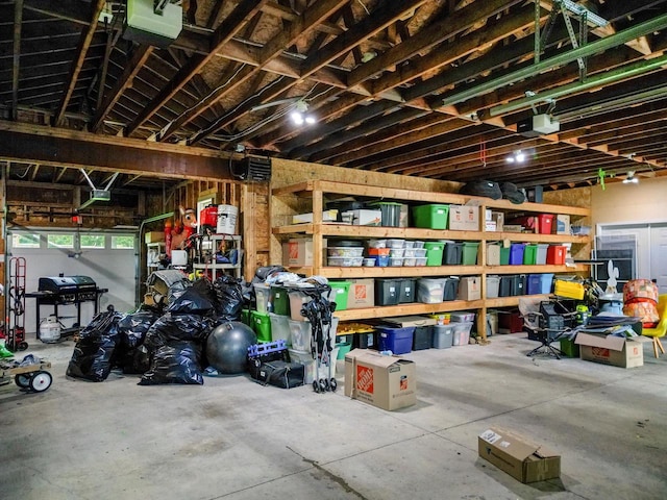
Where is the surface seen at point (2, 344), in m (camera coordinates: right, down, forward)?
(-3.50, 1.00, 4.80)

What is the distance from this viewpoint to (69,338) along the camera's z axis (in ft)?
26.5

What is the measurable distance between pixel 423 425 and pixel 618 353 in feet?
11.6

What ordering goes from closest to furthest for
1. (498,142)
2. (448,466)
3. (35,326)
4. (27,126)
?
(448,466) < (27,126) < (498,142) < (35,326)

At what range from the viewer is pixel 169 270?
6801mm

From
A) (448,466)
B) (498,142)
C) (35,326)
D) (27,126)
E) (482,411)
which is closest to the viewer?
(448,466)

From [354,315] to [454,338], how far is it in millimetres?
2033

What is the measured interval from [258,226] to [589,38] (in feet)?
15.4

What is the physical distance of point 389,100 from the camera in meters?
4.70

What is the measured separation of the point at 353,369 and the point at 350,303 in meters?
2.01

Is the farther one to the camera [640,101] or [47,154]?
[47,154]

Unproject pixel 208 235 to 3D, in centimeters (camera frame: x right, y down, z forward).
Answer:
(-178, -20, 649)

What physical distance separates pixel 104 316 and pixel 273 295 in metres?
2.01

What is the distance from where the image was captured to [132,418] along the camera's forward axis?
388 cm

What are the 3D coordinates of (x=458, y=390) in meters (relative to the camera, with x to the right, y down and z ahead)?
(1.31, 1.47, 4.77)

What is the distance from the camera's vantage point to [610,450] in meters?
3.28

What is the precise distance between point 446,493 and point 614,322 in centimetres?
463

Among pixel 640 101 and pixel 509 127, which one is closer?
pixel 640 101

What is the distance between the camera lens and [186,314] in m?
5.45

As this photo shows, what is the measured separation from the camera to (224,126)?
546cm

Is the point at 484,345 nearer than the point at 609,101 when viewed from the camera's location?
No

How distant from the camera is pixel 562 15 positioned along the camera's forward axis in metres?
3.06

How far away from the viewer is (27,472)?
2.90m
